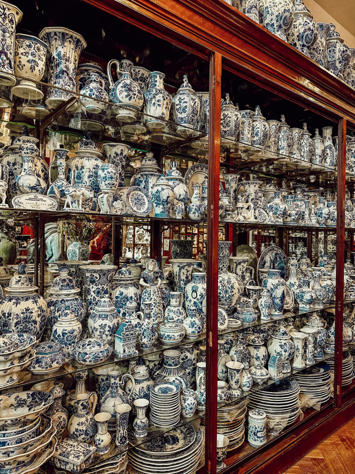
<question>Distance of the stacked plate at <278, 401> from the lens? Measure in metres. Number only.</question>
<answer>2.731</answer>
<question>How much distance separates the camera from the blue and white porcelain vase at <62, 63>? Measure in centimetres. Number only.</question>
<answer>193.2</answer>
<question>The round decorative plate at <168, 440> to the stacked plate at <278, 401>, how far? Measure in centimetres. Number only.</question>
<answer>89.2</answer>
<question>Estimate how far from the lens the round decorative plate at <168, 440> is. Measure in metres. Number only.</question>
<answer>2.171</answer>
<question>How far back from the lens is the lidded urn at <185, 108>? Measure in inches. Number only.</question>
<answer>88.4</answer>
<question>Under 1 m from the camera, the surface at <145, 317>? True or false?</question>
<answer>false</answer>
